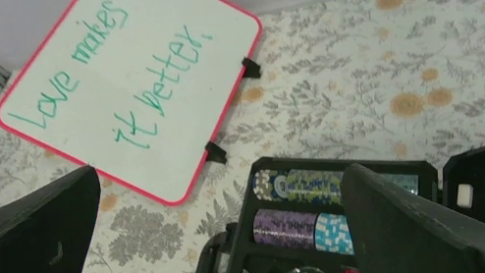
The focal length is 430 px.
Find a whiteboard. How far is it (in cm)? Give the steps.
Pixel: (121, 92)
Edge pixels: (50, 32), (224, 114)
Apparent span = sqrt((224 - 50)^2 + (114 - 32)^2) = 192 px
True span: about 27.8 cm
Distance = focal length * true span / apparent span = 430 * 27.8 / 192 = 62.3 cm
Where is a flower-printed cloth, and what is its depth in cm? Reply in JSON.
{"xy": [418, 71], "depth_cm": 57.2}
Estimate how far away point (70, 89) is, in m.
0.586
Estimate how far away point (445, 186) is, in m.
0.418
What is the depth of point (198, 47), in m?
0.663
